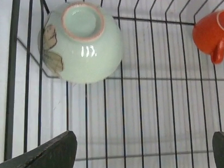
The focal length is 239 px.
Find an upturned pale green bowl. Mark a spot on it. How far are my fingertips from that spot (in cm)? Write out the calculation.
Where the fingertips would meet: pixel (142, 136), depth ≈ 14.9 cm
Upturned pale green bowl: pixel (82, 43), depth ≈ 28.5 cm
Forward = object depth − fingertip depth = 28.5 − 14.9 = 13.6 cm
Right of the fingertips ≈ -7.4 cm
Down from the fingertips ≈ -9.5 cm
Total distance = √(forward² + right² + down²) = √(13.6² + (-7.4)² + (-9.5)²) = 18.2 cm
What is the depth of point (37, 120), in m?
0.335
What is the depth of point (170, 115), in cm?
38.8
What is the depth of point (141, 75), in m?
0.387
